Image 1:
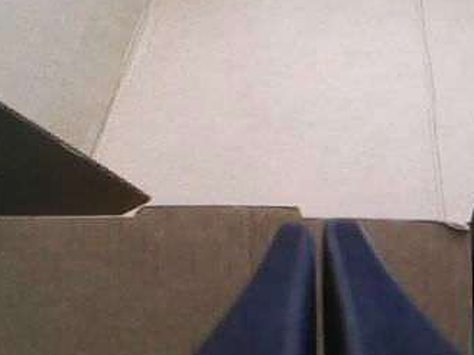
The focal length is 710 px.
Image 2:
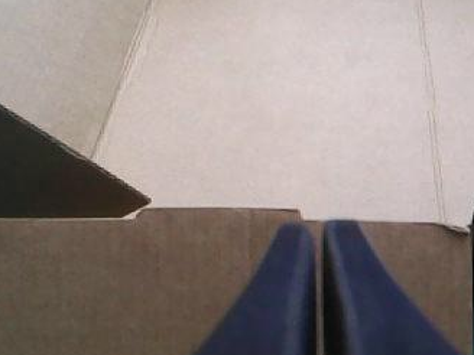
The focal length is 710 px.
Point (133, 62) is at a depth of 16 inches.
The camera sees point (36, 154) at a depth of 11 inches.
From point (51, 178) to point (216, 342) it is 9 inches.
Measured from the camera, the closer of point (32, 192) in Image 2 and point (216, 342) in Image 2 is point (216, 342) in Image 2.
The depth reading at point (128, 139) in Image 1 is 14 inches.
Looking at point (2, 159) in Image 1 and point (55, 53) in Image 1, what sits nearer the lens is point (2, 159) in Image 1.
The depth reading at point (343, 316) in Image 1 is 3 inches.
